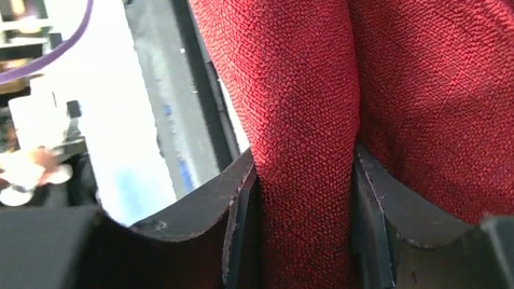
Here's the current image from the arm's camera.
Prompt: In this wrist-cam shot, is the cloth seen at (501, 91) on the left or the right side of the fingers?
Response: Right

